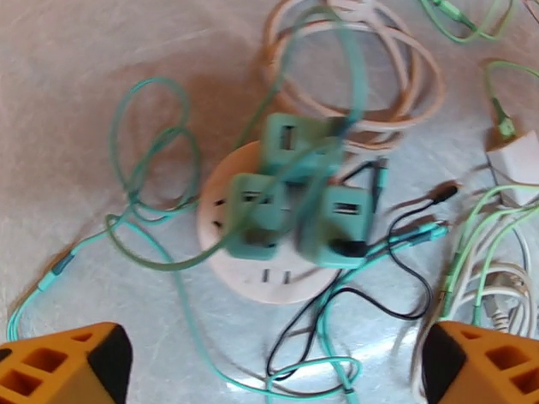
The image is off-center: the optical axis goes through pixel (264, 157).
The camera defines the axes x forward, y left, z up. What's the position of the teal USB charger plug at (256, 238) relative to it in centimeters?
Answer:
[16.5, 0.7, -3.5]
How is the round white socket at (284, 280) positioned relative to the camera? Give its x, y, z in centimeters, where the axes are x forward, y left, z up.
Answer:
[20.7, -0.8, -6.9]
